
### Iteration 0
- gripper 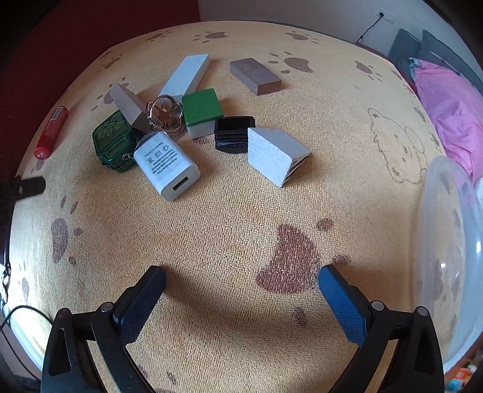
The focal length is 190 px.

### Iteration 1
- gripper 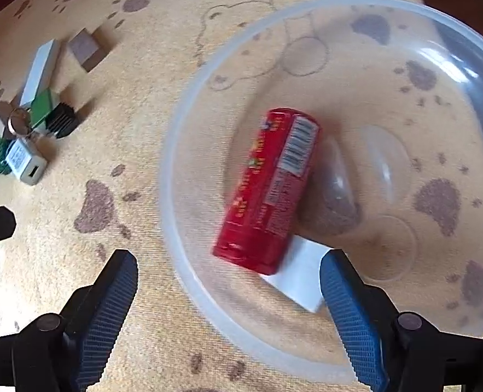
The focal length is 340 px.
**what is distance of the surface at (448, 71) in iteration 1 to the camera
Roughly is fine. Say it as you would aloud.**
Nineteen centimetres.

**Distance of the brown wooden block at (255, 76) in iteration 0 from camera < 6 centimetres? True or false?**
False.


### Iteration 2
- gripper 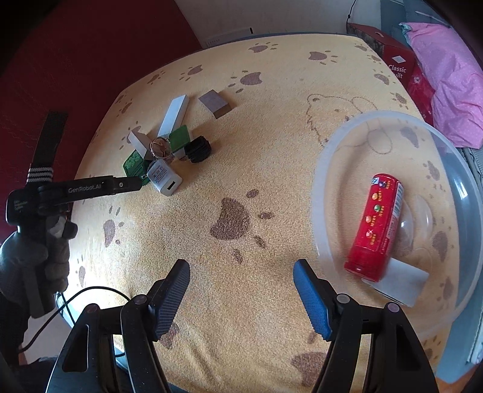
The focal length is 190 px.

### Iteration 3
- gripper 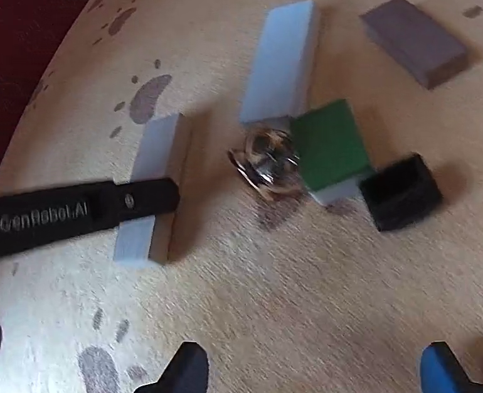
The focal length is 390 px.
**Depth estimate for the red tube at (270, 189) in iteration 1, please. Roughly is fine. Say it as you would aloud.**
Seventeen centimetres.

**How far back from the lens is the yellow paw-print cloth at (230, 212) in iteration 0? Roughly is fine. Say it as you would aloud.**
Twelve centimetres.

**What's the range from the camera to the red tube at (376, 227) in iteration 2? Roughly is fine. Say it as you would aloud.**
Twelve centimetres.

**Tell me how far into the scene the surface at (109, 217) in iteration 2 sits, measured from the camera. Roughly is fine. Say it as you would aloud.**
Twenty-five centimetres.

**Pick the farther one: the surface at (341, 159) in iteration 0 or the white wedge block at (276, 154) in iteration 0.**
The surface at (341, 159) in iteration 0.

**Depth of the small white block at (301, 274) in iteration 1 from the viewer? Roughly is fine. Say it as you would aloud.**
Sixteen centimetres.

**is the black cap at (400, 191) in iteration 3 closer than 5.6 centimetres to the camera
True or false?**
False.

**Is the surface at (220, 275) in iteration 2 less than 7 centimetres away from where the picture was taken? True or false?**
False.

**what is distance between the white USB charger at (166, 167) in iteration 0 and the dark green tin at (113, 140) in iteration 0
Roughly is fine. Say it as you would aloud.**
Seven centimetres.

